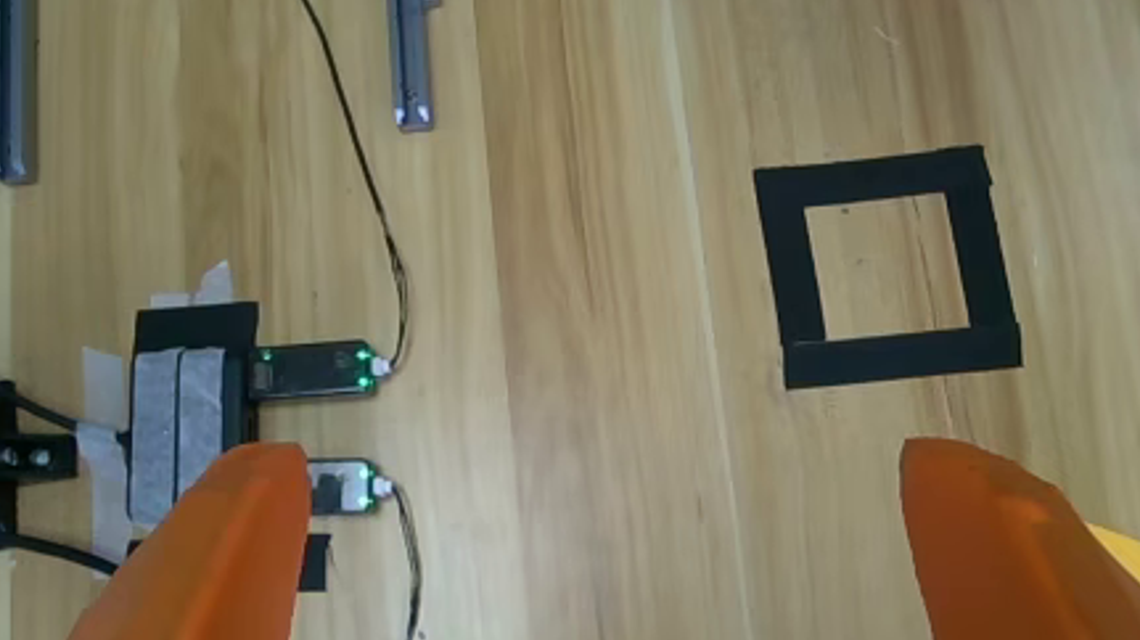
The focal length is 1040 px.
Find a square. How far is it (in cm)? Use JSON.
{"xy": [871, 181], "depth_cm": 46.2}
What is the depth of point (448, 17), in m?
0.487
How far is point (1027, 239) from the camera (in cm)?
45.3
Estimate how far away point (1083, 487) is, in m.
0.433
